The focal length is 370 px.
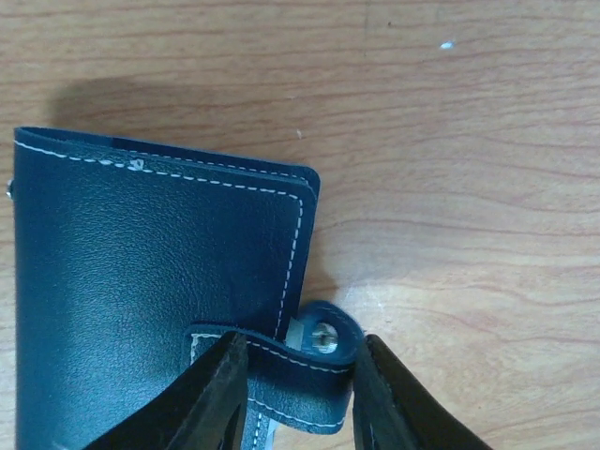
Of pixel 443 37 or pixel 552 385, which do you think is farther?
pixel 552 385

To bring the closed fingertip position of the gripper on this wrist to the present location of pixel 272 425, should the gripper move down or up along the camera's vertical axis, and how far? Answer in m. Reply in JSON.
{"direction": "down", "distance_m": 0.028}

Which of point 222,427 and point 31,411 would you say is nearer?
point 222,427

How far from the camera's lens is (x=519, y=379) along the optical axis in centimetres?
13.9

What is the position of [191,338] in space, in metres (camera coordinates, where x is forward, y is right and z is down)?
(0.096, -0.028, 0.030)

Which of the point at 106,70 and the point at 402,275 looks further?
the point at 402,275

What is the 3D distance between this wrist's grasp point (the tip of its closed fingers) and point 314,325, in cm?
1.7

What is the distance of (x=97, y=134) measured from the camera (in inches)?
3.88

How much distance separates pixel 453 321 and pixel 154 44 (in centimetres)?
12.7

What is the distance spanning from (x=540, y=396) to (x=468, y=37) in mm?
135

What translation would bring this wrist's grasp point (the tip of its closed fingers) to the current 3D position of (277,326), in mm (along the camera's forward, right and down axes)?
(3, -8, -5)

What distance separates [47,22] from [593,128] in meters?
0.160

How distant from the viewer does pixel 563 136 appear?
11.4 centimetres

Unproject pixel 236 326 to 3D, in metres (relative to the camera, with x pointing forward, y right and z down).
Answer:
(0.097, -0.017, 0.027)

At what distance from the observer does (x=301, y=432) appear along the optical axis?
13.4cm

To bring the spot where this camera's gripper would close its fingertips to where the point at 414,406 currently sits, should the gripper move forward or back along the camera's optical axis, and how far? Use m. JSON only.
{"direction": "back", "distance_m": 0.038}

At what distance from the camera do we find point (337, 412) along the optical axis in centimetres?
9.1

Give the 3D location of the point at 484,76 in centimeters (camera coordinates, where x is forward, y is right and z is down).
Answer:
(10.7, 5.4, -4.3)

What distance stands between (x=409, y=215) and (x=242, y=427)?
0.076 metres

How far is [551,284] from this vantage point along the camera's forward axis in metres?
0.129

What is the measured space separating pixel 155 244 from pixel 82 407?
2.04 inches

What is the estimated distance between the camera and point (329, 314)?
116 mm

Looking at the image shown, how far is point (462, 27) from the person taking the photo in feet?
0.337

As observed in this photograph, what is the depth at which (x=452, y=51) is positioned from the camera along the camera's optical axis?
0.341 feet

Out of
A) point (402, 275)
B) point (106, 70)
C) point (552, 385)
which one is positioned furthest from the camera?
point (552, 385)

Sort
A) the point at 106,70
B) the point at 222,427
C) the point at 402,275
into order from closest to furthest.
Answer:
the point at 222,427, the point at 106,70, the point at 402,275

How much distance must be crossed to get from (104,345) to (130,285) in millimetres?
19
